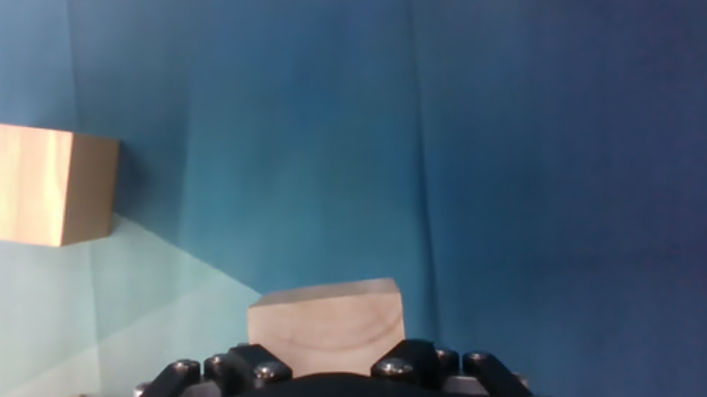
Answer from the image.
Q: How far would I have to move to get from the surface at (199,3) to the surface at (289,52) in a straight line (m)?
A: 0.06 m.
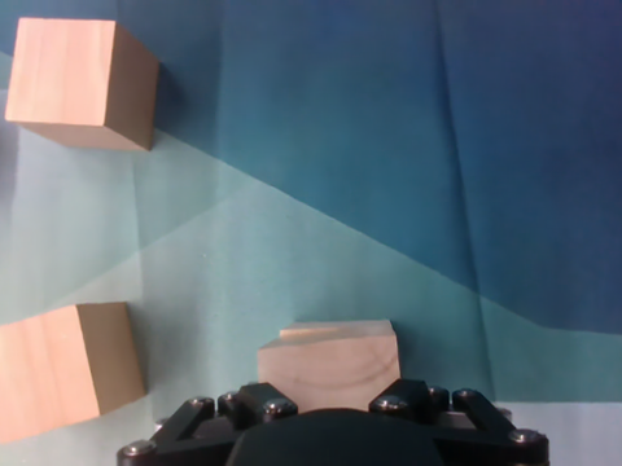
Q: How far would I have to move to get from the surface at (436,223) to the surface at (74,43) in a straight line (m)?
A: 0.23 m.
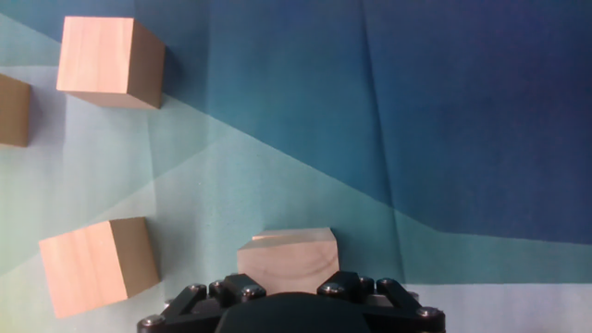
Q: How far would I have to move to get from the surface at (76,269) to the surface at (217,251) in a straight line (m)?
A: 0.11 m.
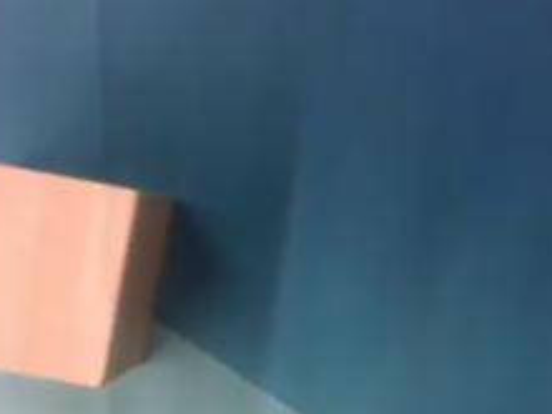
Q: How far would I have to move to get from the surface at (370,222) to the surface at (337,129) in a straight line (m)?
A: 0.03 m.
